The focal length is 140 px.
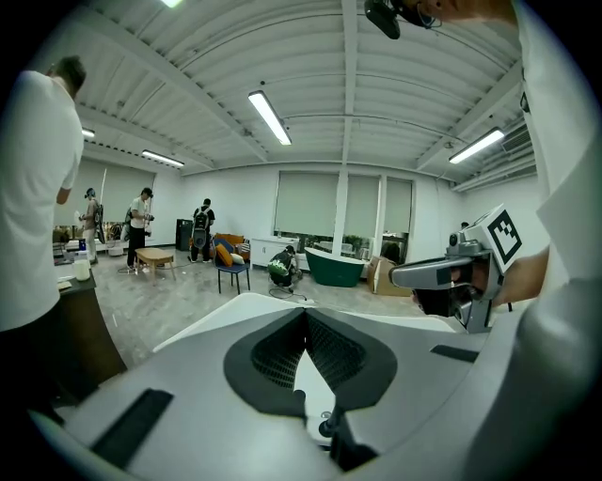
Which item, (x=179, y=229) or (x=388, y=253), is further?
(x=179, y=229)

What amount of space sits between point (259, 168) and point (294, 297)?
3326mm

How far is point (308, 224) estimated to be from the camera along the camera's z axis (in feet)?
11.368

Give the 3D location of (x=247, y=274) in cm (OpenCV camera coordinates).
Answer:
(-85.4, 55.0, 210.8)

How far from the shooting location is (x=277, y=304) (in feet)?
3.039

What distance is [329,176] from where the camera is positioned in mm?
3286

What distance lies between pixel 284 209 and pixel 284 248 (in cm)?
116.2

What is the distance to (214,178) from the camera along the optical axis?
380.5 cm

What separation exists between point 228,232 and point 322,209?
8.774 ft

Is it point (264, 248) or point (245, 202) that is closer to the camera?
point (264, 248)

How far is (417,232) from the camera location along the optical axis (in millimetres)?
2780

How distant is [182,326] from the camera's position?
41.69 inches

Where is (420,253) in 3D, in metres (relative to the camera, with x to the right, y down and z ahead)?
(2.774, 0.317, 2.771)

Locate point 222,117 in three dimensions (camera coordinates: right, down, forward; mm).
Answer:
(-1222, -1867, 1602)

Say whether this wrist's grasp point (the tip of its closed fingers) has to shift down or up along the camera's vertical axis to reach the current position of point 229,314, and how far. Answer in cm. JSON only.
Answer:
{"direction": "down", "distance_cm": 39.9}

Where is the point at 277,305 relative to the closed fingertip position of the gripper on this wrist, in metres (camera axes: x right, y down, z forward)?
(-0.178, 0.404, 0.813)

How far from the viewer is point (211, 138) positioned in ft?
7.830

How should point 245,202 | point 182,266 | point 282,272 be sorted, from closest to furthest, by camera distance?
point 282,272, point 182,266, point 245,202

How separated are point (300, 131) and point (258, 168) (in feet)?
5.605

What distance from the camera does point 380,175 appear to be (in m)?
2.956

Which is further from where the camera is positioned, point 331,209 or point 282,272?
point 331,209

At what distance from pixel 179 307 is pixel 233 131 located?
9.071 ft

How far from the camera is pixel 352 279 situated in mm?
2667

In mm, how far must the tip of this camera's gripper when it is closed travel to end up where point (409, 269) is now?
146

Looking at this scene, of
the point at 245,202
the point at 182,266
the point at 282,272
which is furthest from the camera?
the point at 245,202

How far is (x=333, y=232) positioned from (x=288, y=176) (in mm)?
1846

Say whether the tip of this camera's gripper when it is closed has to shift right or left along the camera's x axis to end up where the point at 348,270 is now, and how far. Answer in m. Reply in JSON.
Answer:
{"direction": "right", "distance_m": 0.864}
